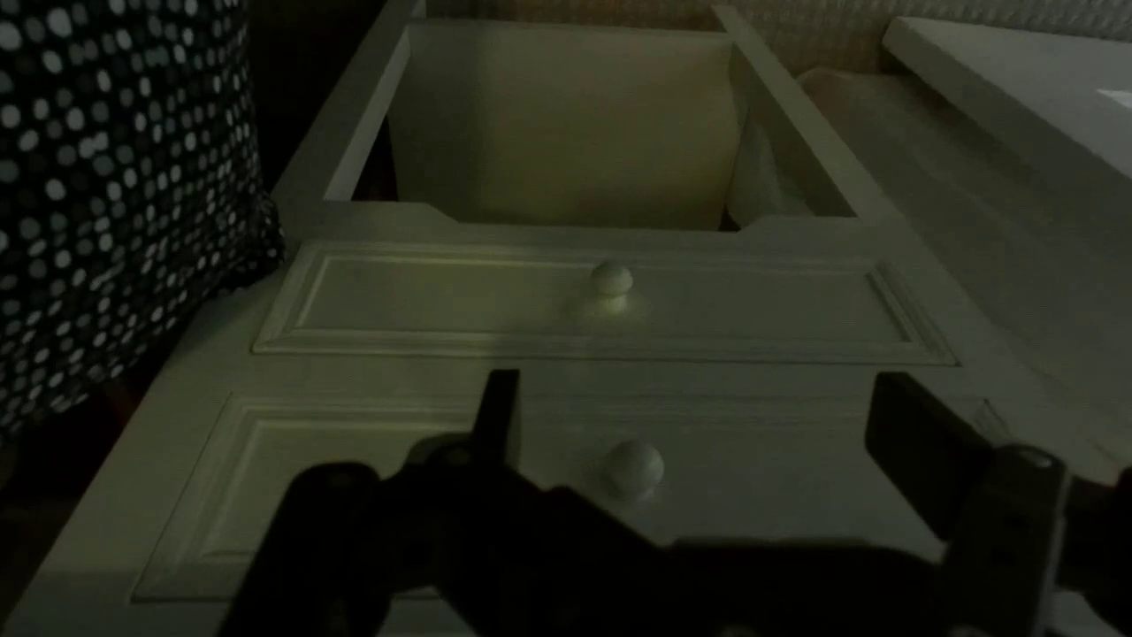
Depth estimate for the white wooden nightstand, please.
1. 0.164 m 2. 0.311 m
2.
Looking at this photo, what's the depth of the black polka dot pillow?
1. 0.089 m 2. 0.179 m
2.
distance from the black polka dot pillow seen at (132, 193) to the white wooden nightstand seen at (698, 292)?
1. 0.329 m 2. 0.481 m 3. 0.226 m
3.
